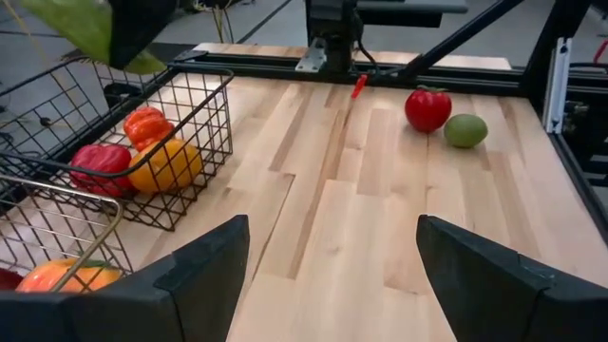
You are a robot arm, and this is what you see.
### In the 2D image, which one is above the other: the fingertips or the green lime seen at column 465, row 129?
the green lime seen at column 465, row 129

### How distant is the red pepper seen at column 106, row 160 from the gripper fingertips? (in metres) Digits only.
0.376

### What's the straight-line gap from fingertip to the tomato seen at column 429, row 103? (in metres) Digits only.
0.413

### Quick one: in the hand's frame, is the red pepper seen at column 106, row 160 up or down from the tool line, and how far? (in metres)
0.058 down

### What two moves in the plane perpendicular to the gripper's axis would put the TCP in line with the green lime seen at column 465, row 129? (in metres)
0.217 right / 0.035 down

